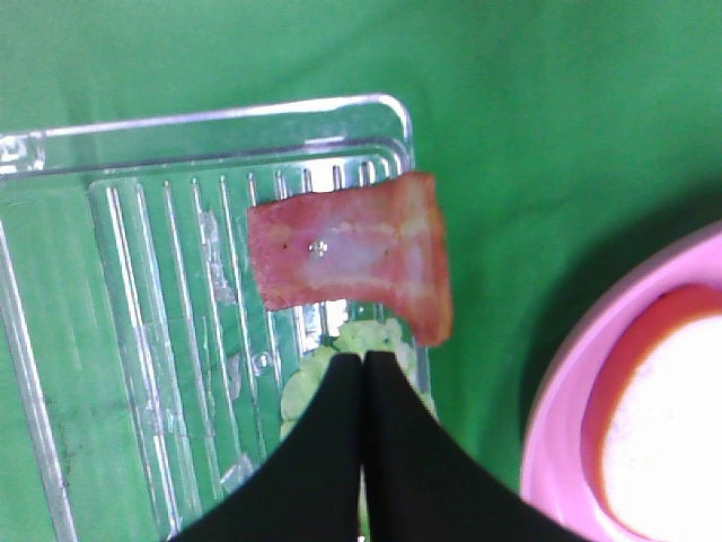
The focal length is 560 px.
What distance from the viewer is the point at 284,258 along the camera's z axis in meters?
0.212

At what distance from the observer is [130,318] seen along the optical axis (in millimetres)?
229

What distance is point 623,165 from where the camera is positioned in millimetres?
198

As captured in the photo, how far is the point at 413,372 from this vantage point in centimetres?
17.3

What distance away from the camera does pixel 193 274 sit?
0.222m

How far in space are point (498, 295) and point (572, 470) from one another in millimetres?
75

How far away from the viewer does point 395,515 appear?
0.064m

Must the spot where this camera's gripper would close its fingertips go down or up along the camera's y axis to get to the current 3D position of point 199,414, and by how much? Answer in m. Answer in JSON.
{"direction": "down", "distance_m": 0.039}

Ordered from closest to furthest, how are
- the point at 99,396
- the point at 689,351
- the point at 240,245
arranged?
the point at 689,351, the point at 240,245, the point at 99,396

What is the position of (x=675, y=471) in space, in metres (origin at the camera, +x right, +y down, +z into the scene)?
(0.112, 0.079, 0.198)

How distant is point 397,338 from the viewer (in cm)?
18.0

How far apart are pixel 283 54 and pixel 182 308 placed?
0.107 m

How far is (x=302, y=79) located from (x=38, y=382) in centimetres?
17.1

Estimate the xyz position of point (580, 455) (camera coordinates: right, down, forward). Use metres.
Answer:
(0.086, 0.081, 0.218)

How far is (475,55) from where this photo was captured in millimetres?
194

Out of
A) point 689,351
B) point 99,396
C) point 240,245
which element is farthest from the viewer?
point 99,396

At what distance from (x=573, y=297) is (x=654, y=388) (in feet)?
0.132

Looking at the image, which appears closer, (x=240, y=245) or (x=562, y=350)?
(x=562, y=350)

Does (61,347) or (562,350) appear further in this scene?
(61,347)

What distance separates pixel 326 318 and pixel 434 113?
0.292ft

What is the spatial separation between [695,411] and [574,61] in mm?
127

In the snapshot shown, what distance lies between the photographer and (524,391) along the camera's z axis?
22.1 cm

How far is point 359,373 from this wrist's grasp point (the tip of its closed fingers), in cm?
1.8

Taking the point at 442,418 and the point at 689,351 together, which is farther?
the point at 442,418

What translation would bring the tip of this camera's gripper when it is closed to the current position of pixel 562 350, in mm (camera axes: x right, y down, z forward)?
(70, 4, 72)

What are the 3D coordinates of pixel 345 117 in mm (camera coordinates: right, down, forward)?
(-5, -47, 203)

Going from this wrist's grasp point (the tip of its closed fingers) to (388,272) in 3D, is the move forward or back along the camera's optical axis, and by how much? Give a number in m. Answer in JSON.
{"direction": "forward", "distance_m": 0.080}
